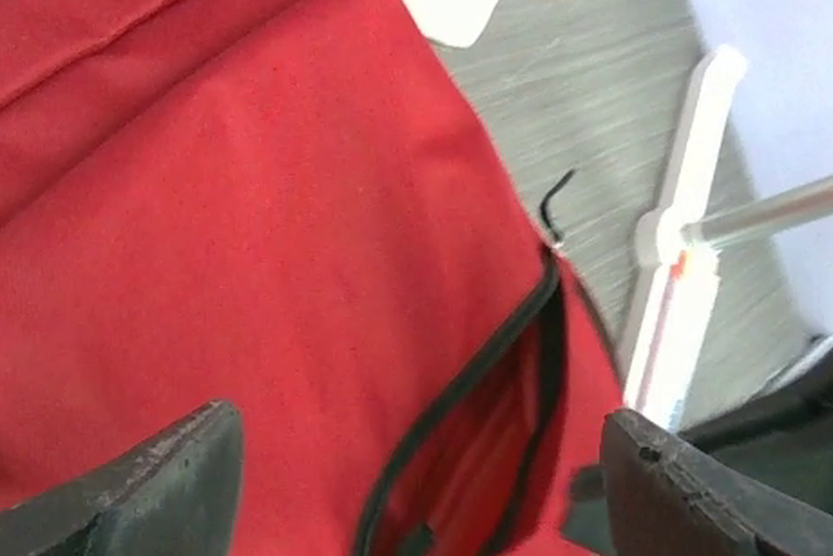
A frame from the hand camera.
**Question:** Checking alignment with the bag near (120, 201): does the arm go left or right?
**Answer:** left

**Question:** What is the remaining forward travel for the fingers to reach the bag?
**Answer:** 9.1 cm

